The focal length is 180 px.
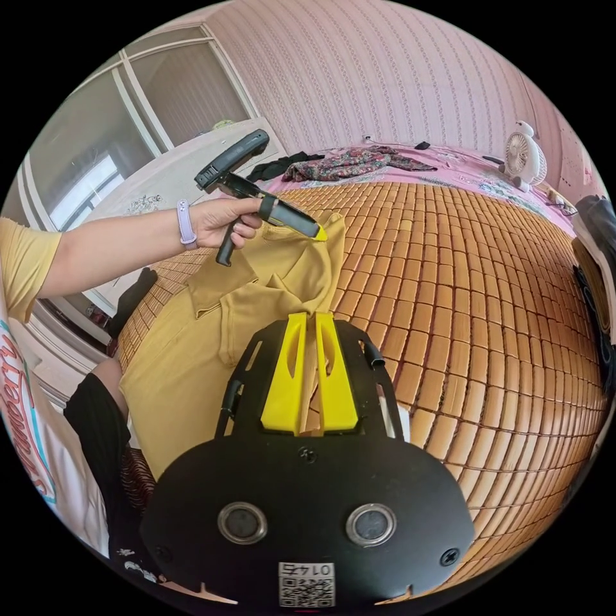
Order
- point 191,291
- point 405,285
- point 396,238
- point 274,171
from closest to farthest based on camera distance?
point 405,285, point 396,238, point 191,291, point 274,171

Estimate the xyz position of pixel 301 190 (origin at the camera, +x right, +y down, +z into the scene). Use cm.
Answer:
(-2.4, -42.9, 54.0)

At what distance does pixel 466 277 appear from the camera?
0.576 feet

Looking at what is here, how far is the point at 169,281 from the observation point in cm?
47.2

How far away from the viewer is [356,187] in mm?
431

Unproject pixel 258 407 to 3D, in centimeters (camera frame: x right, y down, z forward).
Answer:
(-2.0, 3.6, 6.2)

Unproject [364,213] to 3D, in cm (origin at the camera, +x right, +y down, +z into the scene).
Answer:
(11.3, -20.1, 32.0)

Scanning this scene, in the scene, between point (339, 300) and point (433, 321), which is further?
point (339, 300)

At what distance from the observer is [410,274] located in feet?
0.690

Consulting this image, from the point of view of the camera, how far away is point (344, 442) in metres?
0.046

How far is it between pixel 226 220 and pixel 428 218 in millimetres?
338

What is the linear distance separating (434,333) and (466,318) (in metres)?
0.047

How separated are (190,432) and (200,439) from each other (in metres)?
0.021

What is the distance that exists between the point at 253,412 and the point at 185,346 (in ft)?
0.925

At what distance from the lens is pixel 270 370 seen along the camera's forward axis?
7.7 cm

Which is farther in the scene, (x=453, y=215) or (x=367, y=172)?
(x=367, y=172)

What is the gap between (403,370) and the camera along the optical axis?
0.150 m

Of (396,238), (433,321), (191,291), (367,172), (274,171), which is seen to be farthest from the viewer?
(274,171)

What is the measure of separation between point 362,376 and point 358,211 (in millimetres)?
365

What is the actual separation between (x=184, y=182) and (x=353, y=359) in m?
1.339

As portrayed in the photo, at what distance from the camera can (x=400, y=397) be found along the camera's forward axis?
5.36 inches

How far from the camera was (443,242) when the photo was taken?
219 millimetres

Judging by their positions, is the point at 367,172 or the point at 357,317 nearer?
the point at 357,317
